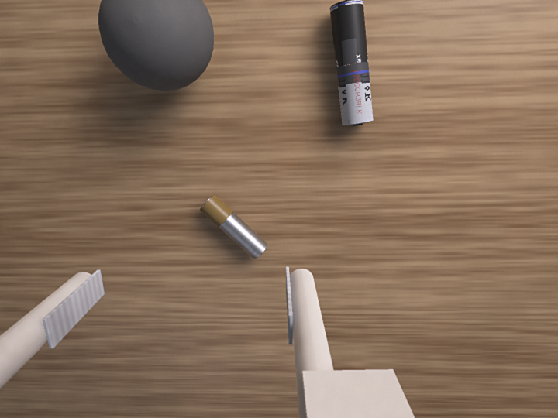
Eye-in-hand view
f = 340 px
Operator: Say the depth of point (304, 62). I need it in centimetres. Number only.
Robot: 20.6
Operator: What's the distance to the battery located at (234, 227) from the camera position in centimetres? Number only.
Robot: 22.2
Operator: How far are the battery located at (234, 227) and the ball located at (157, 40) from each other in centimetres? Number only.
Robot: 11.5
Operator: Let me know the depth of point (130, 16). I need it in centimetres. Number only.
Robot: 15.1
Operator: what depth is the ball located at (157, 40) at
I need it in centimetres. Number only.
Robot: 15.6
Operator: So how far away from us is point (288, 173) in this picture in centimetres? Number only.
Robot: 22.5
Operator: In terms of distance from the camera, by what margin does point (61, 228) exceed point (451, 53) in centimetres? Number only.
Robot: 4.1
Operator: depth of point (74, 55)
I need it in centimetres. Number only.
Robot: 21.0
